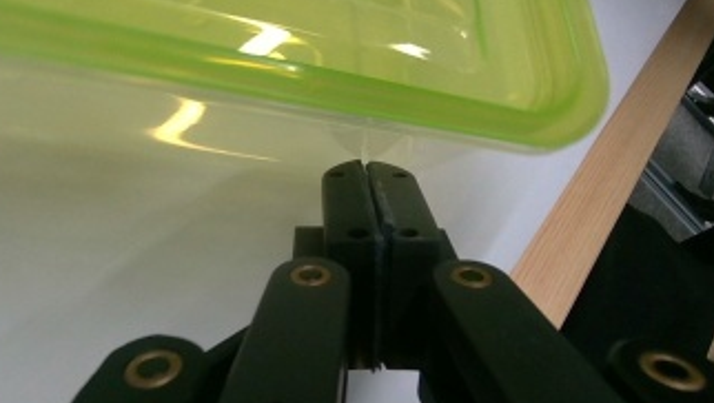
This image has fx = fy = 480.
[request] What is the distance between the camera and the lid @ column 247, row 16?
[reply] 142 mm
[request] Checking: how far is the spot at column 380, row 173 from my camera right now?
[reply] 106 mm
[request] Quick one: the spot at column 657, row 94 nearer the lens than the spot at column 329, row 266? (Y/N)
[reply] N
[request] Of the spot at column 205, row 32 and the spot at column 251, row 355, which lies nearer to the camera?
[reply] the spot at column 251, row 355
